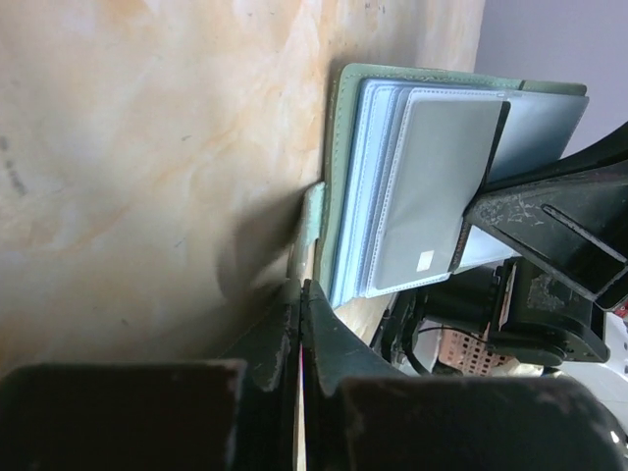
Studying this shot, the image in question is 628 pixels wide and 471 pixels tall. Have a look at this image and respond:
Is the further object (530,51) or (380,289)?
(530,51)

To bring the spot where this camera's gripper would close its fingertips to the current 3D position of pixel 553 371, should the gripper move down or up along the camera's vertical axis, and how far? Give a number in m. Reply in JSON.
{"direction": "down", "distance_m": 0.095}

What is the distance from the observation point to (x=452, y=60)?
1.155 ft

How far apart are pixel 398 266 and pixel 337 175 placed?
63mm

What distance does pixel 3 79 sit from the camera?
53 mm

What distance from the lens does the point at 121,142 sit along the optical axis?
72 mm

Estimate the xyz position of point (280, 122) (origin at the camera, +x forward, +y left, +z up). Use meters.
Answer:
(0.120, 0.010, 0.032)

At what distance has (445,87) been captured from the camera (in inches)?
6.40

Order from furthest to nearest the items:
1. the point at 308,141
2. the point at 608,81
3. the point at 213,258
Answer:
the point at 608,81 > the point at 308,141 > the point at 213,258

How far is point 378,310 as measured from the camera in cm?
30.2

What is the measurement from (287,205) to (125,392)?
0.351 ft

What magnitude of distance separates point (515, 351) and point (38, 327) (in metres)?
0.350

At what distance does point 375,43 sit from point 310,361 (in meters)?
0.144

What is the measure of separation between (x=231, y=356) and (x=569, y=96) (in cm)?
20.2

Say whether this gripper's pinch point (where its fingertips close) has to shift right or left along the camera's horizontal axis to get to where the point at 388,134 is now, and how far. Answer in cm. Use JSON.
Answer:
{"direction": "right", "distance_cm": 3.2}

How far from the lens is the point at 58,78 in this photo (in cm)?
6.0

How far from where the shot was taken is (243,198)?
0.366 ft

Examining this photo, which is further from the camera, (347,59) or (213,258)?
(347,59)

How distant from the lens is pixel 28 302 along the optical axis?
63 millimetres

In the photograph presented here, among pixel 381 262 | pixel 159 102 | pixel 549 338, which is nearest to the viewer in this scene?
pixel 159 102

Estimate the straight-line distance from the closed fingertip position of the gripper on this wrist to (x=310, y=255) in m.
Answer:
0.016

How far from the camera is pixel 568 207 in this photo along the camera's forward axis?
0.200m

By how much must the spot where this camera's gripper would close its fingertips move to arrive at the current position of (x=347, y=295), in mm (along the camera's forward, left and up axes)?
(34, -19, -7)

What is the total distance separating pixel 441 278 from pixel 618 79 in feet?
1.507

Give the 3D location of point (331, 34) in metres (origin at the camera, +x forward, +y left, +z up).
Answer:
(0.137, -0.006, 0.065)

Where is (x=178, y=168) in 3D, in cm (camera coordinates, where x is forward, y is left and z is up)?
(8.7, 2.8, 1.4)

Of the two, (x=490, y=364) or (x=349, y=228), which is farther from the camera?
(x=490, y=364)
